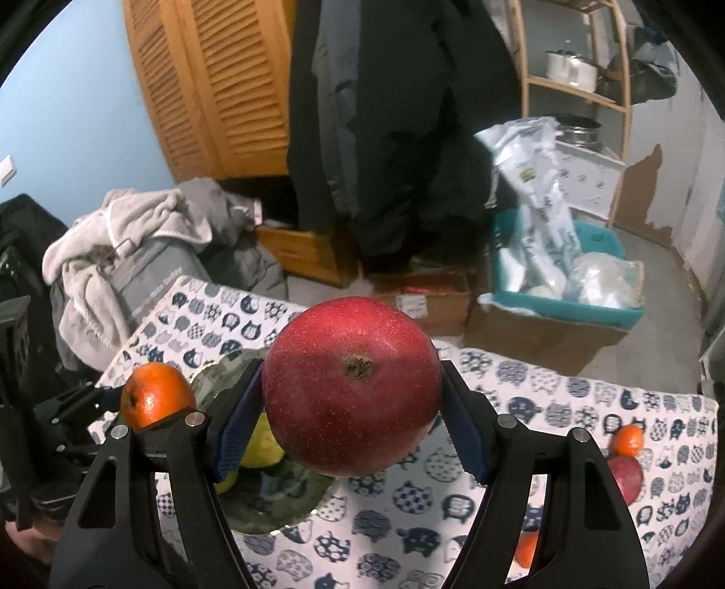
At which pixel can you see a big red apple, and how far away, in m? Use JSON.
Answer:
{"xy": [351, 385], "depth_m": 0.086}

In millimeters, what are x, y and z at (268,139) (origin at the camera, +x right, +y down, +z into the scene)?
(-224, -415, 652)

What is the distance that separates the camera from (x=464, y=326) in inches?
28.46

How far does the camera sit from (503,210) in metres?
0.532

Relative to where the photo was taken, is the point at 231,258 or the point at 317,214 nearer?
the point at 317,214

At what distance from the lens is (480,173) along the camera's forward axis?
45.3 cm

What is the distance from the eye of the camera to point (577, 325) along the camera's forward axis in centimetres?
39.3

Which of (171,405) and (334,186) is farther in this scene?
(334,186)

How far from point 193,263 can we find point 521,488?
0.692m

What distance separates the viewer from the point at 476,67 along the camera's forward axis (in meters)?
0.349

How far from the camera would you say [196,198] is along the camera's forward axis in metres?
0.703

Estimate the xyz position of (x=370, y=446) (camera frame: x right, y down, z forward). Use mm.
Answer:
(7, 52, 84)

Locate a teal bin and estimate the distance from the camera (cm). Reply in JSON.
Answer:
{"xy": [567, 308], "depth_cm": 38.2}

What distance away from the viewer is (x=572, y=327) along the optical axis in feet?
1.328

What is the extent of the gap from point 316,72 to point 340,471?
0.598 meters

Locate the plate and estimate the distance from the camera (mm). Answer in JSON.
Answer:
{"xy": [272, 503], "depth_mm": 248}

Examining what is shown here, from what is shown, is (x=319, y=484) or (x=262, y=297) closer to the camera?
(x=319, y=484)

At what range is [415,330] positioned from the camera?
10.3cm

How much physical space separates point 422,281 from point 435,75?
1.744 ft

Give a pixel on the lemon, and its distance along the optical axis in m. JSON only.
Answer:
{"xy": [261, 446], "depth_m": 0.254}

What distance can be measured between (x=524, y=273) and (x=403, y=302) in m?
0.323
